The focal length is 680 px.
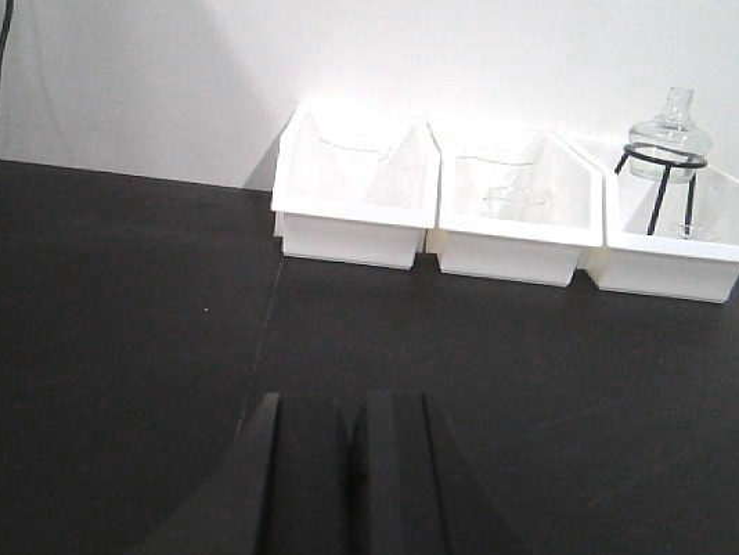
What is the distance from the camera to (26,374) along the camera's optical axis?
43.6 cm

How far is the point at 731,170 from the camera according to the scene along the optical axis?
0.870 meters

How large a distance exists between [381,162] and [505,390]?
1.222 feet

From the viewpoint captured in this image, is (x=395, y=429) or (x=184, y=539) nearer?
(x=184, y=539)

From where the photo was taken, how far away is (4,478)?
351 millimetres

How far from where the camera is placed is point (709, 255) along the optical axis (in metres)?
0.657

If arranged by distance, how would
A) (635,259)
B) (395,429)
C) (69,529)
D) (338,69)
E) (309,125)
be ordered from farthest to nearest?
(338,69)
(309,125)
(635,259)
(69,529)
(395,429)

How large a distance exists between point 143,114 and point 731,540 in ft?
2.382

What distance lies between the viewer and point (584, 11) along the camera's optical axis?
2.557ft

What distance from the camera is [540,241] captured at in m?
0.652

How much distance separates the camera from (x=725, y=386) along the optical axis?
545mm

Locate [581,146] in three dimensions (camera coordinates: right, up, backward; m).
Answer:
(0.256, 0.159, -0.834)

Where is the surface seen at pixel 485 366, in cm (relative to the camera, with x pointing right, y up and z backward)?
(8.8, -6.7, -52.4)

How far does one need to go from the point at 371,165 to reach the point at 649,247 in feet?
1.025

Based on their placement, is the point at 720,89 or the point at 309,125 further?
the point at 720,89

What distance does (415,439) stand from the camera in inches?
3.93

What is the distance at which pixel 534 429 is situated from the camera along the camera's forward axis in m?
0.456

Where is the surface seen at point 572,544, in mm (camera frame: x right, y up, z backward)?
(105, -139, -364)

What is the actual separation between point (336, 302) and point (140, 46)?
0.421 meters

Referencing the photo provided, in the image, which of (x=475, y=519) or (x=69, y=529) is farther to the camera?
(x=69, y=529)

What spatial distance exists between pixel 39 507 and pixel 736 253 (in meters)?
0.616

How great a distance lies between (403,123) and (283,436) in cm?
74.0

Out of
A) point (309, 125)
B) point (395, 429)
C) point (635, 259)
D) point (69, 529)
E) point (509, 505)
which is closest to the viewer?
point (395, 429)
